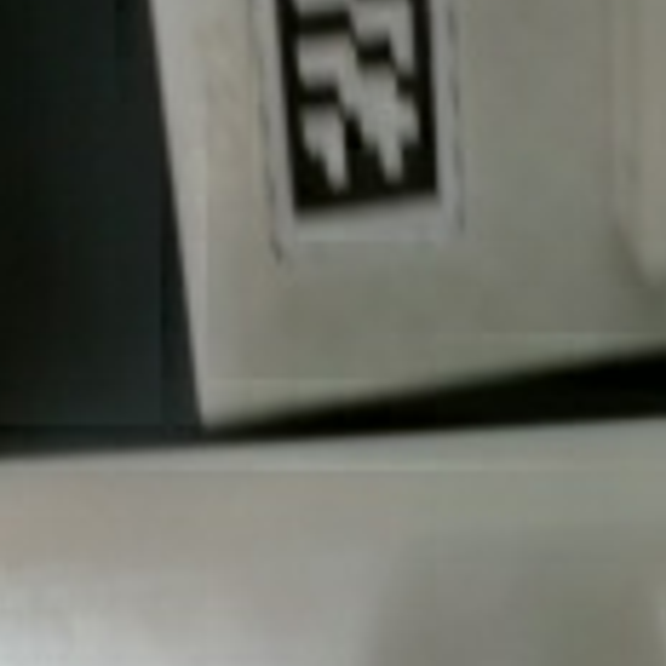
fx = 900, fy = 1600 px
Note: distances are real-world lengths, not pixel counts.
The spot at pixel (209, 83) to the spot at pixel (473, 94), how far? ~3.4 centimetres
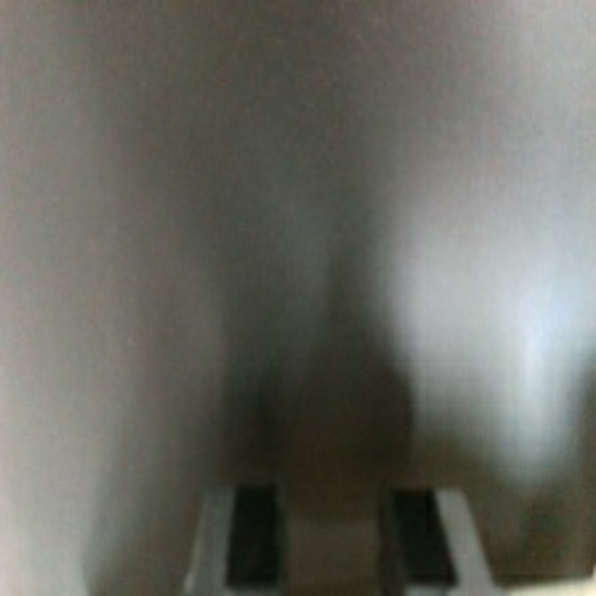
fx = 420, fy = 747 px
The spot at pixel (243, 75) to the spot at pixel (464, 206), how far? ~4.0 centimetres
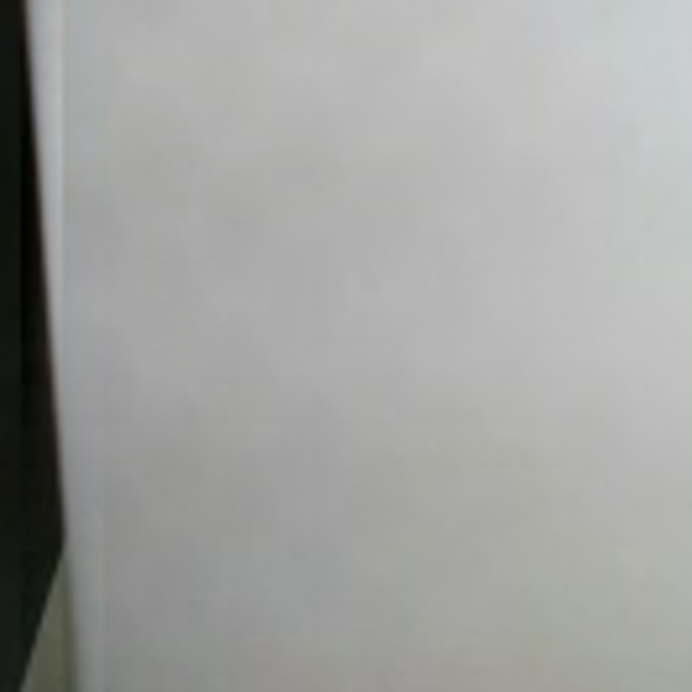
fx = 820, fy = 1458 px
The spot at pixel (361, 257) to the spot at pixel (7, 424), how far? ~20.0 centimetres
